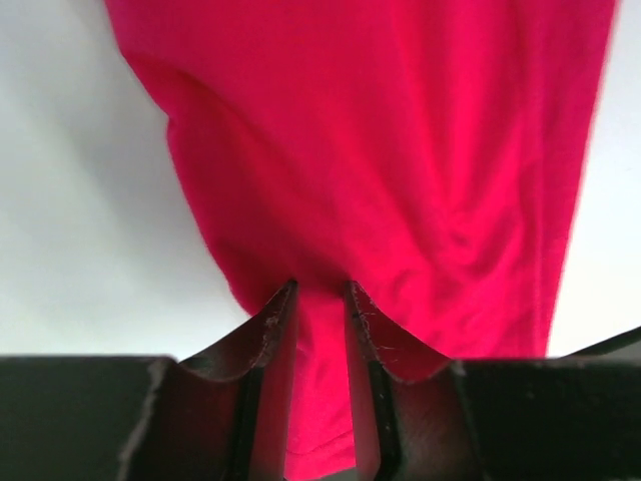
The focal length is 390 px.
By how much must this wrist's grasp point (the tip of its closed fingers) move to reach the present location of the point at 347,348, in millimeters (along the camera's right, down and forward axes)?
(11, 25, 9)

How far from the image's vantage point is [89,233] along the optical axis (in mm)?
132

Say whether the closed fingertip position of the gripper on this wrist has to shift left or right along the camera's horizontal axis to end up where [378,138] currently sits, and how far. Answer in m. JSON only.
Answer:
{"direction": "right", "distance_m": 0.020}

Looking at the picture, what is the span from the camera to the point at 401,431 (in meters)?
0.06

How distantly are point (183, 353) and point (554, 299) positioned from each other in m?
0.17

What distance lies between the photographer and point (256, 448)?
6.9cm

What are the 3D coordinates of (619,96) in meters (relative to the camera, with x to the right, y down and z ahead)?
(0.119, -0.059, 0.155)

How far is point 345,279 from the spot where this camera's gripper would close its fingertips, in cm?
1.2

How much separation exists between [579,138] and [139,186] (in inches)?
6.42

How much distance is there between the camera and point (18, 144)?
115 millimetres

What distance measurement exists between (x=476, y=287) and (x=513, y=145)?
61 millimetres

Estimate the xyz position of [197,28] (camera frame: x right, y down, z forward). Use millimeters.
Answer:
(-33, -57, 103)

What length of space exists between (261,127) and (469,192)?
0.08 m

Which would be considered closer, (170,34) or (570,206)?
(170,34)

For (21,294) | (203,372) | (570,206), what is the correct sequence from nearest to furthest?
1. (203,372)
2. (21,294)
3. (570,206)

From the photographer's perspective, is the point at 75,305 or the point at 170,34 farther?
the point at 75,305

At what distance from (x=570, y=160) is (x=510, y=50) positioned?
5.3 centimetres

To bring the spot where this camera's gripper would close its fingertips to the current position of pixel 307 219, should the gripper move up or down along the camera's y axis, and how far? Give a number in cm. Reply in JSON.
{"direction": "up", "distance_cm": 2.6}

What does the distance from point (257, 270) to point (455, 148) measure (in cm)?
8.4

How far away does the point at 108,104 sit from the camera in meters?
0.12

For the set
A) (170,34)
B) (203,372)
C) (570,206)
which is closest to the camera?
(203,372)

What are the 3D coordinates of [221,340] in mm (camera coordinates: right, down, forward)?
(-24, 23, 91)

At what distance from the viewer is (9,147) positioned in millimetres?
115

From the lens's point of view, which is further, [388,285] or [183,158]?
[388,285]

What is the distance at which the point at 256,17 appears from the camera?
10.5cm

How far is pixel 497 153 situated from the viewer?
14.5 centimetres

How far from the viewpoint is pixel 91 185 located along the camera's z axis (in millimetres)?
125
